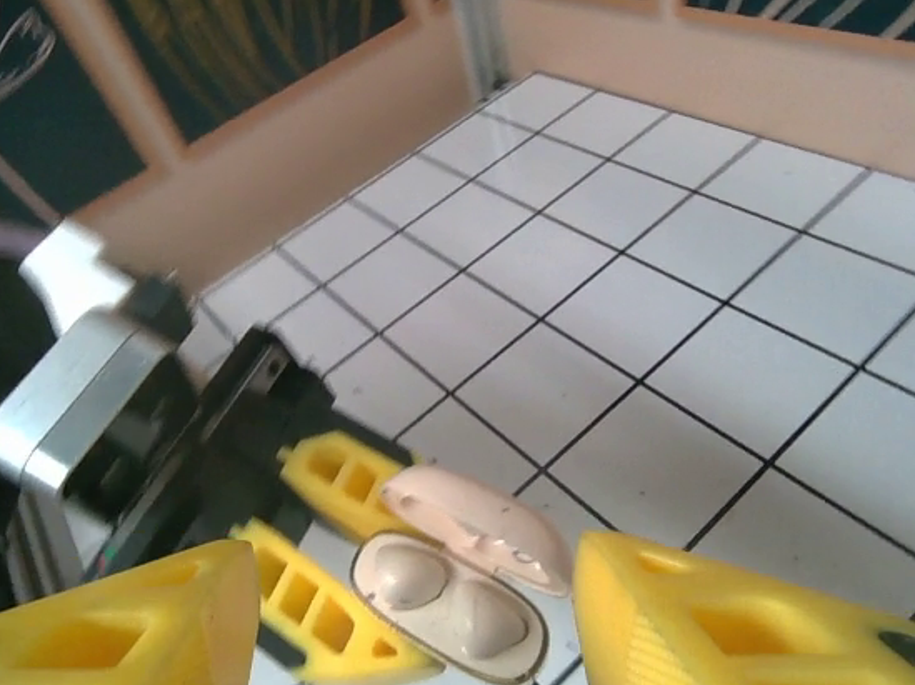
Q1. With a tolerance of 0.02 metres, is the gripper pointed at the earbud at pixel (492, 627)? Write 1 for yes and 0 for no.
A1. 0

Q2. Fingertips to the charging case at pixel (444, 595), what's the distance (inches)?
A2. roughly 3.1 inches

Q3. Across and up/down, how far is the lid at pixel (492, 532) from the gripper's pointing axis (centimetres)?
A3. Aligning the claw with the lid at pixel (492, 532) in the end effector's frame takes 2.0 centimetres to the right and 4.0 centimetres down.

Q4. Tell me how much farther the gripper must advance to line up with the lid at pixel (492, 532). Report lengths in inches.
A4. 1.9 inches ahead.

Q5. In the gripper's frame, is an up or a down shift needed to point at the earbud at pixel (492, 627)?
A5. To aim directly at the earbud at pixel (492, 627), the end effector must shift, in its own frame, down.

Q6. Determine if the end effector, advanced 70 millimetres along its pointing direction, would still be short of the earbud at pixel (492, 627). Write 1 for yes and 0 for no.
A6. 0

